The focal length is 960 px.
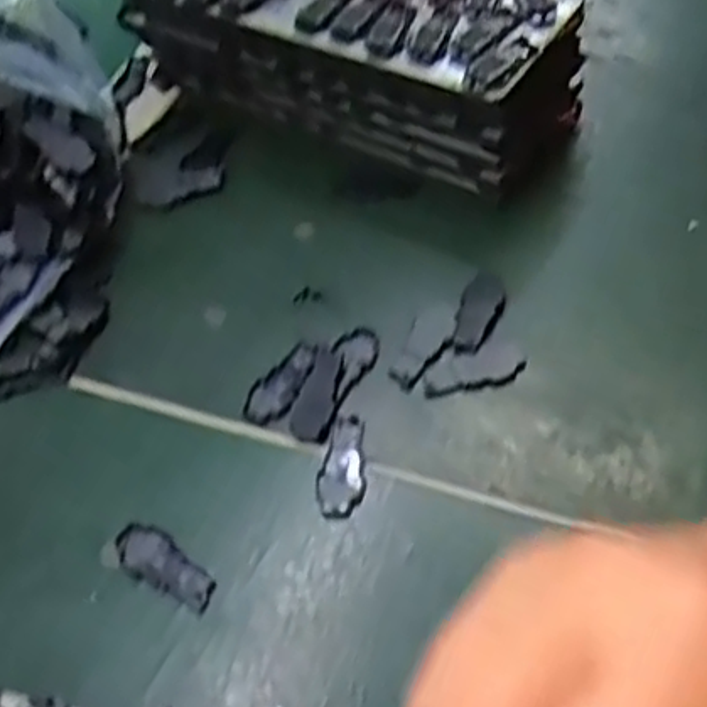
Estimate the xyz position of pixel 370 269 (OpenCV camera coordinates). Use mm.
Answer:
(7, -35, 398)

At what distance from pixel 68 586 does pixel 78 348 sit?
3.94 inches

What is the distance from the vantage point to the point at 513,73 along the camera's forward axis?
0.375 metres

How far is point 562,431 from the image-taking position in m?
0.344

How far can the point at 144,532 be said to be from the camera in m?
0.331

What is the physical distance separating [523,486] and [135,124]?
27.3cm

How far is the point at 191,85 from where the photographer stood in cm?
48.5

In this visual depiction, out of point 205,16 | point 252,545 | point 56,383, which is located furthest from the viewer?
point 205,16

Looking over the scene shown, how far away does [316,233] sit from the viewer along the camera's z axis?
0.414m

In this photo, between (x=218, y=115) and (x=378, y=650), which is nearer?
(x=378, y=650)

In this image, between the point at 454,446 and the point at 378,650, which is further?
the point at 454,446

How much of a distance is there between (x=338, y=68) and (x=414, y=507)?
0.632 feet

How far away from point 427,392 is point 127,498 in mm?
114

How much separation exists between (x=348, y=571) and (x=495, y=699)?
0.444ft

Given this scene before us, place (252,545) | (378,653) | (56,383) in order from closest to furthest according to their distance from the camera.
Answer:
(378,653) → (252,545) → (56,383)

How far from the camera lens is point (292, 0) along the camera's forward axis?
1.394 feet

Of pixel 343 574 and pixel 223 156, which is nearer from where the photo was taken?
pixel 343 574

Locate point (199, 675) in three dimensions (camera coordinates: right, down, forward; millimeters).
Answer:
(-47, 99, 300)

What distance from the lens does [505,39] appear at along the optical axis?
38.8cm

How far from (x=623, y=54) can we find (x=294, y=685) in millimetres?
333

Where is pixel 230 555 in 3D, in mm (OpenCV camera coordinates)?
(-41, 67, 323)

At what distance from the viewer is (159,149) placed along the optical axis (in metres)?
0.461

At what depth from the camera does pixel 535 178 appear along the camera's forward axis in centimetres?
42.0
